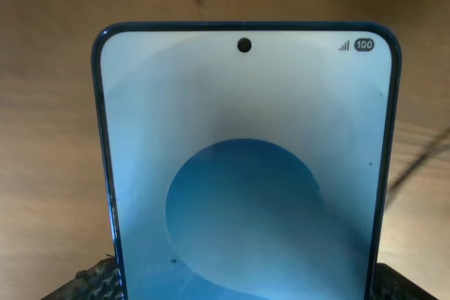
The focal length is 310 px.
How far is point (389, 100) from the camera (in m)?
0.074
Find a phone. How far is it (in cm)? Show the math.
Pixel: (246, 105)
Endpoints: (107, 181), (385, 181)
Apparent size = 385 - 107 = 278 px
True size ≈ 7.5 cm
Distance from the camera = focal length × true size / apparent size = 310 × 7.5 / 278 = 8.4 cm
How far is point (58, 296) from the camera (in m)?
0.070
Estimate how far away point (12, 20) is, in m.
0.183
